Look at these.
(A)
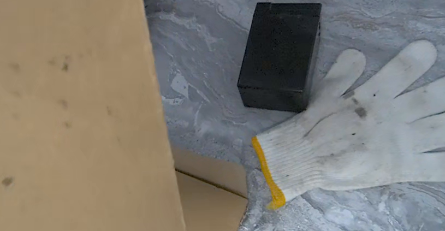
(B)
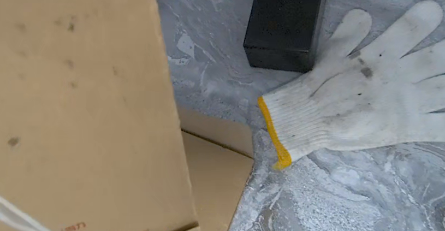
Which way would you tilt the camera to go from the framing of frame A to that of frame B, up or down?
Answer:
Down.
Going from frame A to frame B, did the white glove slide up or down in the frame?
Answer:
Up.
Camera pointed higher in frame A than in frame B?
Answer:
Yes.
